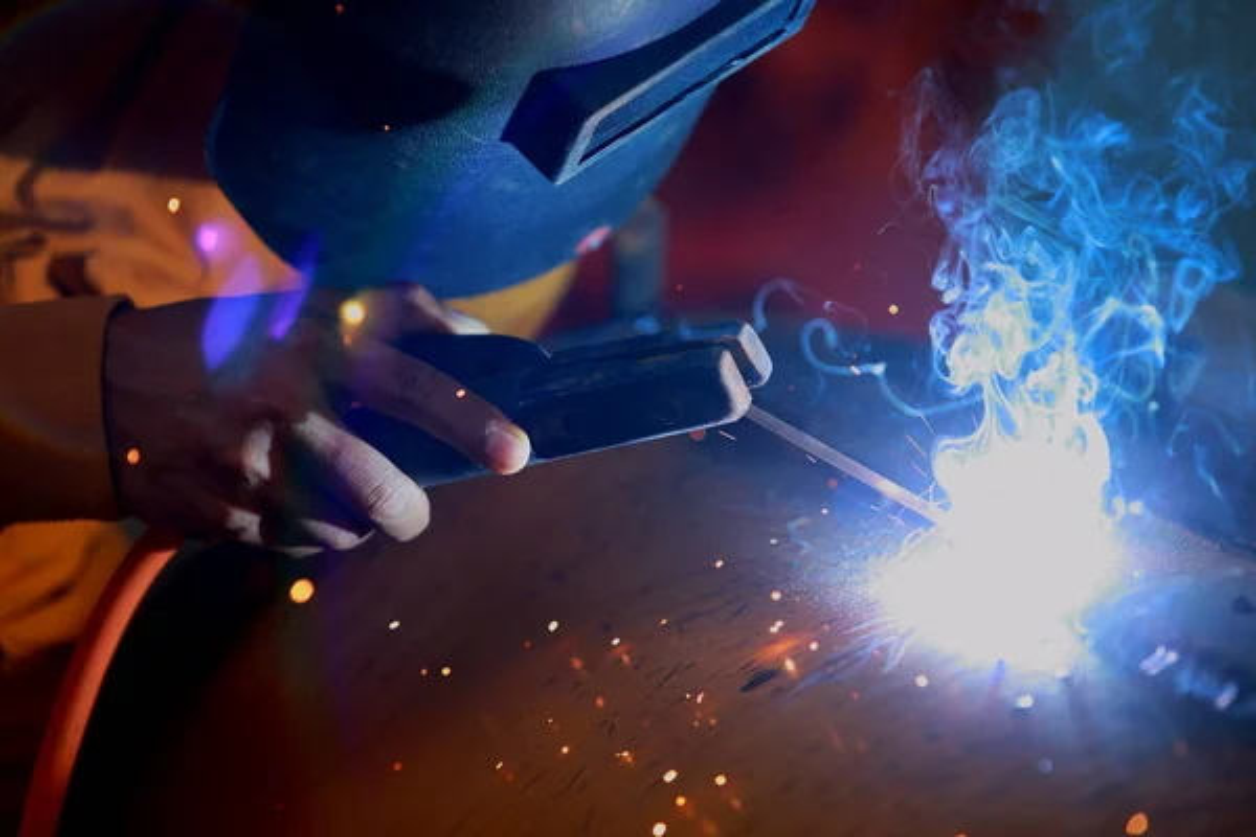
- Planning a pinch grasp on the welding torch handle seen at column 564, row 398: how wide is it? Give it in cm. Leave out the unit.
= 3.9
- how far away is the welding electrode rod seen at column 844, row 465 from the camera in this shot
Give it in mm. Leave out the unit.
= 502
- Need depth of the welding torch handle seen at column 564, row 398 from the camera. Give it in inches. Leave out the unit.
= 17.7
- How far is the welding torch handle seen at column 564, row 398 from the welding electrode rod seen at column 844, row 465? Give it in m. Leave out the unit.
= 0.132
